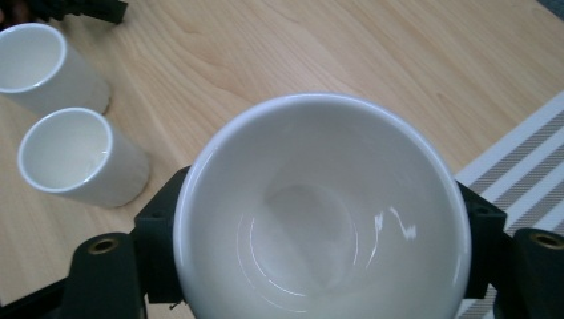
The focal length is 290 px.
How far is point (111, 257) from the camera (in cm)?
5.9
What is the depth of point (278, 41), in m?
0.310
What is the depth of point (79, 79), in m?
0.238
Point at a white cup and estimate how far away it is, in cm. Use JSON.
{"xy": [81, 162], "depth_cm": 23.4}
